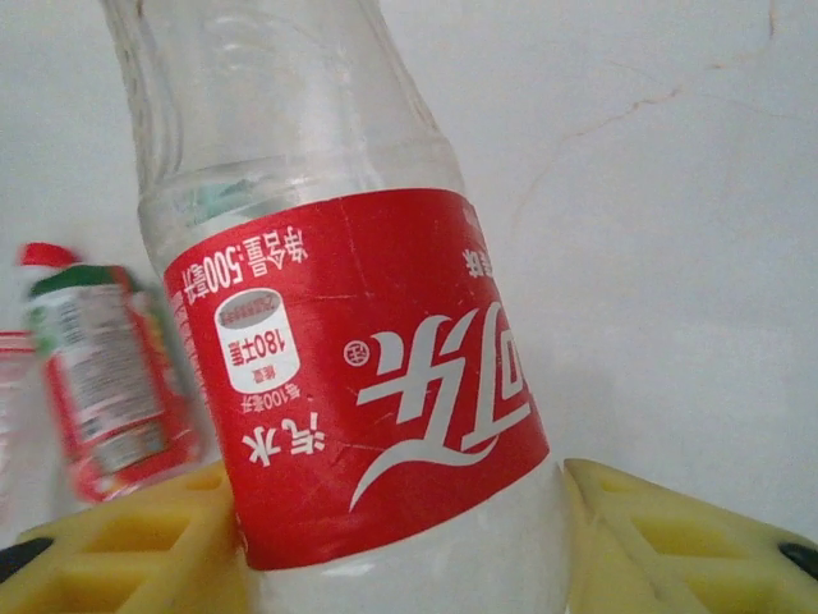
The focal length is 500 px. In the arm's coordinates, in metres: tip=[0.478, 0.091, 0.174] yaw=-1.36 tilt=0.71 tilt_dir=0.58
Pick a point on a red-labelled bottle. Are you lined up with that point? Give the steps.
Red-labelled bottle: pixel (371, 371)
Going straight down, the gripper lands at: (413, 486)
Error right in the picture: about 0.003 m
Error up in the picture: about 0.020 m
Picture right, in the arm's axes = (cos(yaw), sin(yaw)) = (cos(-1.36), sin(-1.36)) = (0.209, -0.978)
Picture up, in the arm's axes = (-sin(yaw), cos(yaw)) = (0.978, 0.209)
Move = error right * picture right + error up * picture up = 0.003 * (0.209, -0.978) + 0.020 * (0.978, 0.209) = (0.020, 0.001) m
Goal = tip + move = (0.478, 0.091) + (0.020, 0.001) = (0.498, 0.092) m
Distance to move = sqrt(0.020^2 + 0.001^2) = 0.02002 m
Lined up (within 0.02 m)? 0.02002 >= 0.02, so no
